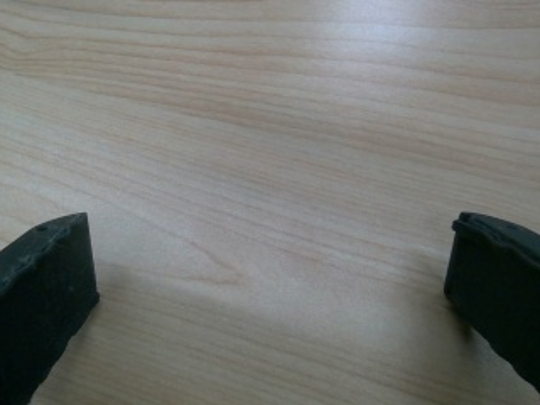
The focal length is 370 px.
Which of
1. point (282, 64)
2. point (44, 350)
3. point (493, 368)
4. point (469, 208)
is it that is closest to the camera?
point (44, 350)

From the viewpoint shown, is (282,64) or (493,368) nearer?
(493,368)

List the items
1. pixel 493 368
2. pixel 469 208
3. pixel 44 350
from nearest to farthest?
pixel 44 350
pixel 493 368
pixel 469 208

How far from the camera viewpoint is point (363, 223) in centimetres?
10.9

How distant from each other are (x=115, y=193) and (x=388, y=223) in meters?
0.082

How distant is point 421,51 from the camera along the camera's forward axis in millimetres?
142

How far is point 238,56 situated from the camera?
137mm

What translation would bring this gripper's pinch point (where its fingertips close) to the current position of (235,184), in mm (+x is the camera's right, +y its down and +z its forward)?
(-10, -12, 0)

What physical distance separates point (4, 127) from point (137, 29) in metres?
0.063

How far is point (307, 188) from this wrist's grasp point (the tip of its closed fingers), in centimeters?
1.6

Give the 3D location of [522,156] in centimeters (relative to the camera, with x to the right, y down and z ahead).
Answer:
(7.9, -1.5, 12.2)

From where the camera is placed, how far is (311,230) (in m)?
0.107

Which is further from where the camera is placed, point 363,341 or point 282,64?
point 282,64

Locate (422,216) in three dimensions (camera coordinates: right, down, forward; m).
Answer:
(0.044, 0.004, 0.111)

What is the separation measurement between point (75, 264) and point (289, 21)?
0.123 meters

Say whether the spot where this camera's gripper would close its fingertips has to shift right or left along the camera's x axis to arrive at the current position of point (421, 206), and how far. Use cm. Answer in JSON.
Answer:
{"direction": "right", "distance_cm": 4.5}

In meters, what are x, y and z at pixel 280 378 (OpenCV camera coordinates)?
(0.003, 0.043, 0.090)

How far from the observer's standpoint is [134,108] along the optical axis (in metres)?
0.124

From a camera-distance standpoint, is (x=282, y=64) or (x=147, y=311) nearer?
(x=147, y=311)

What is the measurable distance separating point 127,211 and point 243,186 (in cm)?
3.6

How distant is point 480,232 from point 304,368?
0.165 feet

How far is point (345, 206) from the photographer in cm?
11.1

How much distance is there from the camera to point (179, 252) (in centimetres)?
10.2

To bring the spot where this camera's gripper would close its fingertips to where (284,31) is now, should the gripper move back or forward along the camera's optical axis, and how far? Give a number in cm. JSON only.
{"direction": "forward", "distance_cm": 3.2}

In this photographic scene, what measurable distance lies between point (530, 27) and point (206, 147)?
13.4 cm

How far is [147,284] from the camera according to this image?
3.85 inches

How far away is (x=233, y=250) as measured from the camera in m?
0.103
